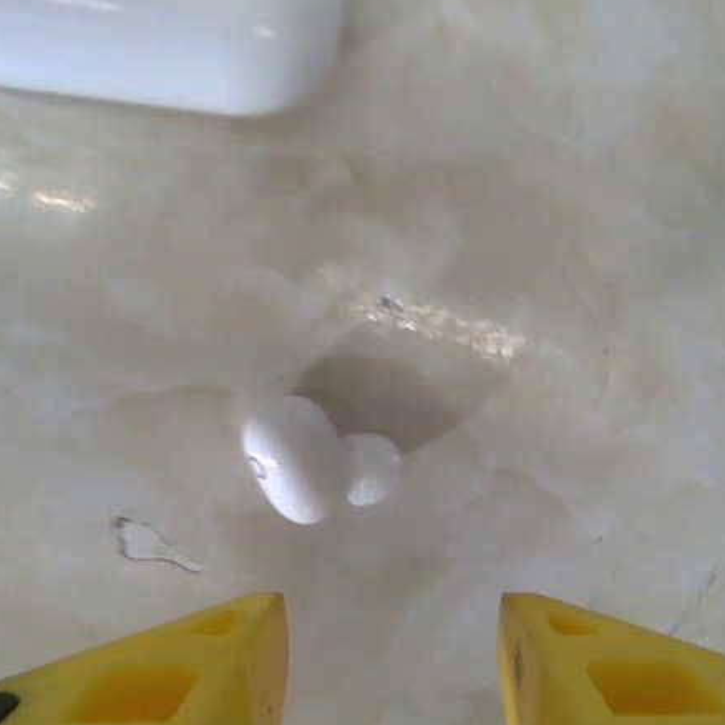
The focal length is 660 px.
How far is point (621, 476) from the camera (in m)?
0.13
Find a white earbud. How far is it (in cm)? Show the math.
Location: (311, 470)
Edge pixels: (287, 518), (334, 426)
Size in the image = √((334 - 287)² + (518 - 426)²) = 103 px
True size ≈ 1.7 cm
Depth = focal length × true size / size in the image = 660 × 1.7 / 103 = 10.9 cm
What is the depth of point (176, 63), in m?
0.08
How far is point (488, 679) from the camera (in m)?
0.14
